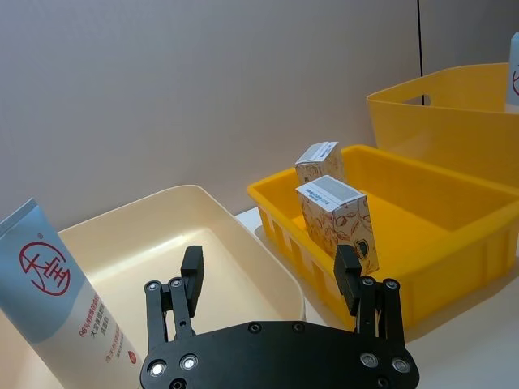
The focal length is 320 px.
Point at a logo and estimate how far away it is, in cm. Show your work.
Position in the image: (42, 261)
Edge pixels: (28, 244), (64, 292)
Apparent size = √((64 − 28)² + (292 − 244)²) = 60 px
Real size ≈ 3.7 cm
Distance from the camera = focal length × real size / apparent size = 320 × 3.7 / 60 = 19.7 cm
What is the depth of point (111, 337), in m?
0.224
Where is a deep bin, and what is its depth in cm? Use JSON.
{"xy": [446, 224], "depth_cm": 33.8}
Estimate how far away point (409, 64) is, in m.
0.548
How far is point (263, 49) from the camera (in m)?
0.450
